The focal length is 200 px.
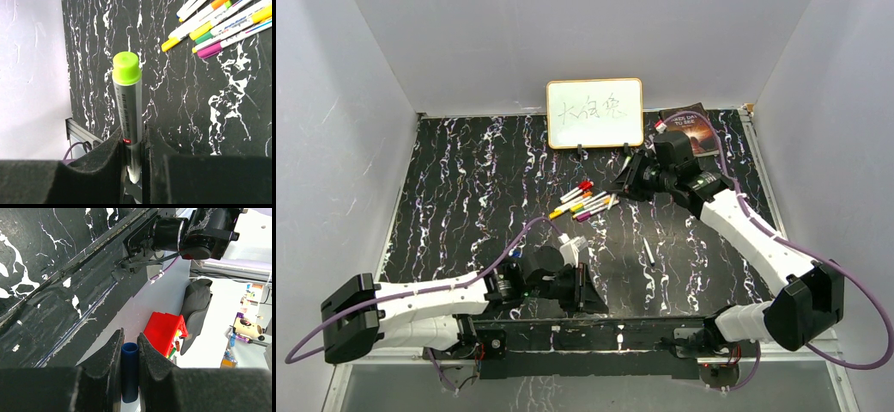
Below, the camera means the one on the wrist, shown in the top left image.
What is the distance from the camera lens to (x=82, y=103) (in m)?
0.70

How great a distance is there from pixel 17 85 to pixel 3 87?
0.04 m

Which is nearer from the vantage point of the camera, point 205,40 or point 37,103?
point 205,40

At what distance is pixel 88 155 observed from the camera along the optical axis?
0.283ft

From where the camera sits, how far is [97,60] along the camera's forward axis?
0.57 m

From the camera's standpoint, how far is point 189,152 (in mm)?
387

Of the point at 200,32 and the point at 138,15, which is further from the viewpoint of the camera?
the point at 138,15

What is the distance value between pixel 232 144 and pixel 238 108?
63 mm

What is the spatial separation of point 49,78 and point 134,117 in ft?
2.33

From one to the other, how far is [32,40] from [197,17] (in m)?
0.57

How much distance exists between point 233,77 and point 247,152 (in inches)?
4.78

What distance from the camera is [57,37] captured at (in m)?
0.71

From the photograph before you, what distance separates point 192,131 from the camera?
37.3 centimetres

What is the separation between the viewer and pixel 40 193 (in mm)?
31

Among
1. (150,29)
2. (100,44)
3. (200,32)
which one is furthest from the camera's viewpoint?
(100,44)

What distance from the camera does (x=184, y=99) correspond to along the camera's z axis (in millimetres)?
373

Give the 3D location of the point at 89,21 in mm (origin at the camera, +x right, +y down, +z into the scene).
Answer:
(-133, -231, 570)

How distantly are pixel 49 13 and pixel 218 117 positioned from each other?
2.108ft

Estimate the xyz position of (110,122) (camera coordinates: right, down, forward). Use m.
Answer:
(-0.073, 0.061, 0.583)

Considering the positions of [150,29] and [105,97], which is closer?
[150,29]

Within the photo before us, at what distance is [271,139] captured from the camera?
272 millimetres

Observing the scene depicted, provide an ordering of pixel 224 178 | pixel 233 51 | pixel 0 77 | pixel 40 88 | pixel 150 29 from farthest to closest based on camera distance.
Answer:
pixel 40 88, pixel 0 77, pixel 150 29, pixel 233 51, pixel 224 178

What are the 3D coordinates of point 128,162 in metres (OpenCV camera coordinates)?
(-0.005, 0.039, 0.128)
